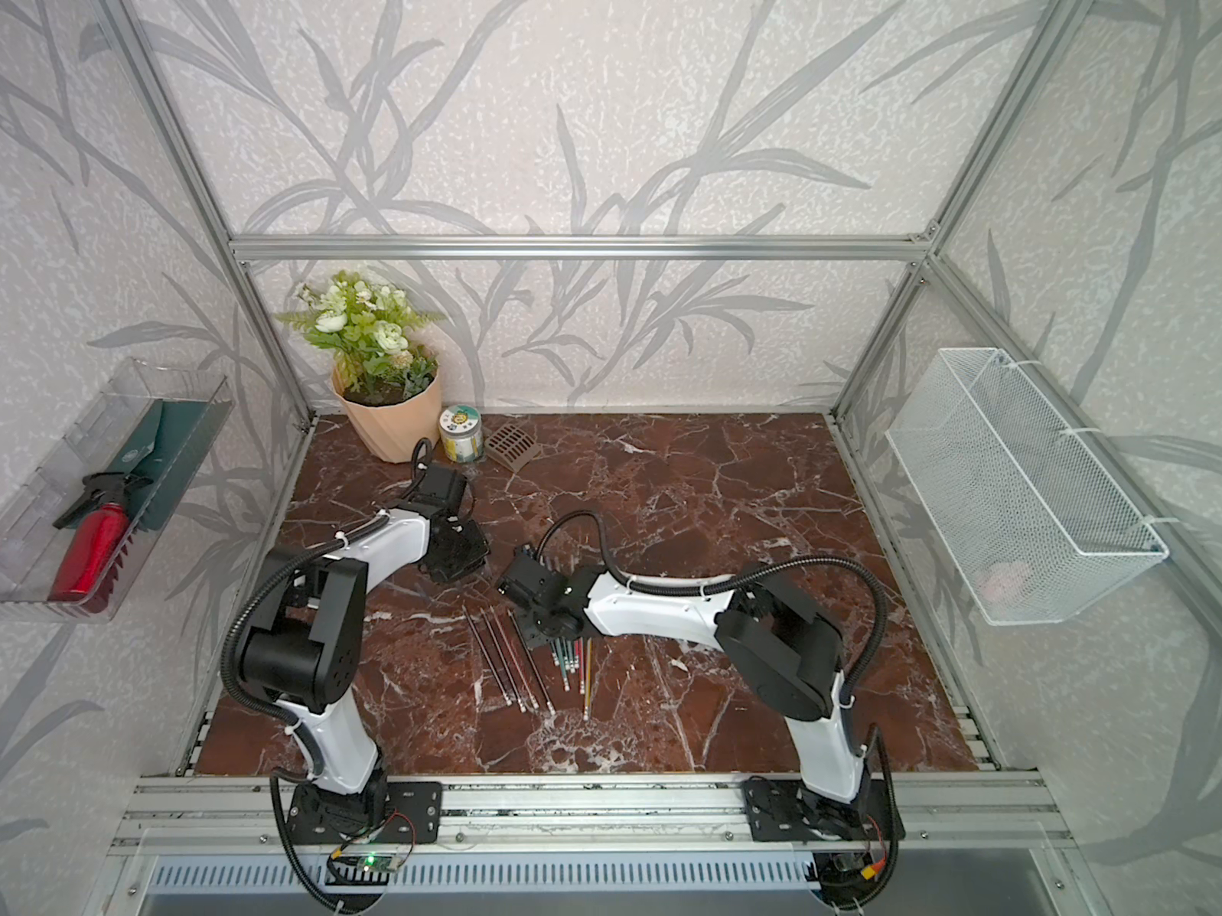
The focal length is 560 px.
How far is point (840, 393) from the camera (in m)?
1.235
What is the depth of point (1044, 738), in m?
0.766
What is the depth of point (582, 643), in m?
0.898
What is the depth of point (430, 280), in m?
1.028
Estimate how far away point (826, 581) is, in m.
0.979
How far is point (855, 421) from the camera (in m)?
1.243
